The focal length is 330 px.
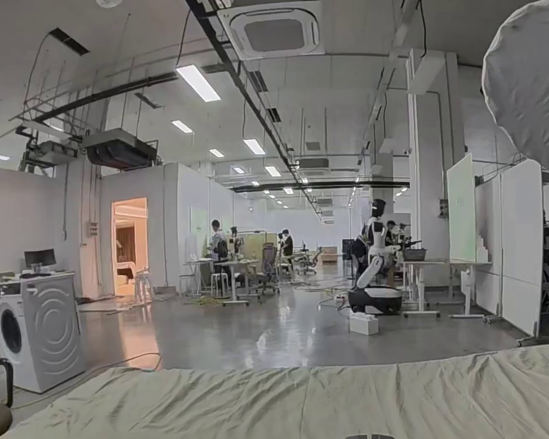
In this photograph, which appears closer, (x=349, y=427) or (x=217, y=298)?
(x=349, y=427)

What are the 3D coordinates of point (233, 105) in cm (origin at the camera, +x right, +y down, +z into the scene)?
(-108.4, -274.6, 782.1)

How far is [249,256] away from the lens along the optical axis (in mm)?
6772

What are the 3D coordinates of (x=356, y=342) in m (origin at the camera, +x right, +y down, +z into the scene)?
(0.772, 1.188, 2.945)

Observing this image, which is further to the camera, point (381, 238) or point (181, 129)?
point (181, 129)

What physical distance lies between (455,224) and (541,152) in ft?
11.212

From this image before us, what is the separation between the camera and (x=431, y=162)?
5.874 metres

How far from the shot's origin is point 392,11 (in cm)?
506.3

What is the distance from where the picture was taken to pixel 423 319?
362.6 cm

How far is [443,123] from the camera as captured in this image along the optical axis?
19.428ft

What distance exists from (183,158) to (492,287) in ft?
24.723

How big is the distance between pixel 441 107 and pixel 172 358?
20.929 ft

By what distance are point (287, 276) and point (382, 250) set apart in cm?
357.9

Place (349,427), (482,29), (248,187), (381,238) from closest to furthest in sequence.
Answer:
1. (349,427)
2. (381,238)
3. (482,29)
4. (248,187)

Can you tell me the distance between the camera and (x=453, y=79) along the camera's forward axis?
5.899 m

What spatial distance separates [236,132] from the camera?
8.376 meters

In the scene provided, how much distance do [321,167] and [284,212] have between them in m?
1.499

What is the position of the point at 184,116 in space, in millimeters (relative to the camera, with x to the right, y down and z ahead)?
(-2399, -2666, 8315)

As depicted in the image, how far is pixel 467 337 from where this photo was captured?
8.760 ft

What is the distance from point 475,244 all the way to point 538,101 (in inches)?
116.60

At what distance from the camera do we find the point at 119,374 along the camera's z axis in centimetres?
118.2

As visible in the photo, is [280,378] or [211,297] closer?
[280,378]

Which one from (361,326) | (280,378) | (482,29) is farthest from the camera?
(482,29)
